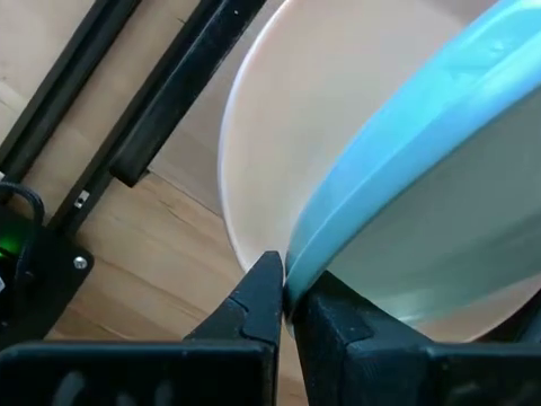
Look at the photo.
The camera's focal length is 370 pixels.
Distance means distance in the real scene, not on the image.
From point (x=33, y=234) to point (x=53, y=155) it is 6.3 cm.
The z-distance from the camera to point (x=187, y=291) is 33.1 cm.
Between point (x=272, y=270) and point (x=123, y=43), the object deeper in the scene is point (x=123, y=43).
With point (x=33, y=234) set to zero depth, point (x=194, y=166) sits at -10.3 cm.
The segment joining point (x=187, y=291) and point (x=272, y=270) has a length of 26.1 cm.
